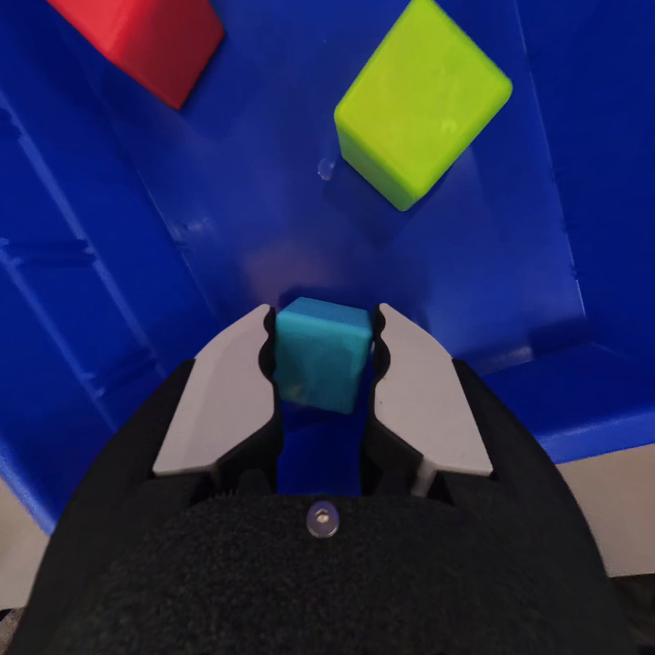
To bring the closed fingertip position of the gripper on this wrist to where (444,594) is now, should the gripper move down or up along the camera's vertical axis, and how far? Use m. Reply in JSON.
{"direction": "down", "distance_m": 0.049}

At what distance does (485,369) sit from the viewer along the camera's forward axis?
0.496 ft

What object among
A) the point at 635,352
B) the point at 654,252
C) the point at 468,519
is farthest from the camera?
the point at 635,352

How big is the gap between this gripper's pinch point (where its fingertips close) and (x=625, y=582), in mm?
457

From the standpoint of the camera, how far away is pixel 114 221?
0.120 metres

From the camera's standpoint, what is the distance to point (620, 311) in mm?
118

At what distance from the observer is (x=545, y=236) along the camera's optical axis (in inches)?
5.10

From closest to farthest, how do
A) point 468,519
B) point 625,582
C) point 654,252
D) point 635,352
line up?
1. point 468,519
2. point 654,252
3. point 635,352
4. point 625,582

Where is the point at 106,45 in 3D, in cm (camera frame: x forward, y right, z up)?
(9.4, -7.6, 9.7)

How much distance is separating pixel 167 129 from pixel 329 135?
0.082 metres

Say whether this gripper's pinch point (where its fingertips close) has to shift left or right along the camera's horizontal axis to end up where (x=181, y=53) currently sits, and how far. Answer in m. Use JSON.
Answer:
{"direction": "left", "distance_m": 0.058}

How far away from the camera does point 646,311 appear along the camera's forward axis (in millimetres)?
107

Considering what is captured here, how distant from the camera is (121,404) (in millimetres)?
99

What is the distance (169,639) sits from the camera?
3.7 cm

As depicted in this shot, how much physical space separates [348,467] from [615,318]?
0.138 metres

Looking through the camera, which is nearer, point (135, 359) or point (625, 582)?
point (135, 359)

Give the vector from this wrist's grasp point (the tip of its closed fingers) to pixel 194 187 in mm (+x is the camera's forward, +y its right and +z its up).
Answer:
(1, -69, 64)

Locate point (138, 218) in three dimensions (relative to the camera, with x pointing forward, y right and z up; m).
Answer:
(0.134, -0.092, 0.053)

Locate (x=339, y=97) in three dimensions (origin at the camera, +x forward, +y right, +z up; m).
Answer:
(0.126, 0.006, 0.105)

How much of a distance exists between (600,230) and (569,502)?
0.371 ft

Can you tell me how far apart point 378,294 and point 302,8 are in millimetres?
130

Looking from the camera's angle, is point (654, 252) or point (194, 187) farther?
point (194, 187)

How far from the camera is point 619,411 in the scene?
10.3 centimetres

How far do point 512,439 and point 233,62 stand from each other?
0.605 feet

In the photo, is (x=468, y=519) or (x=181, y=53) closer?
(x=468, y=519)

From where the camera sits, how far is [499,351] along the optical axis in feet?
0.483

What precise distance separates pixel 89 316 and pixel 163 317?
30 millimetres
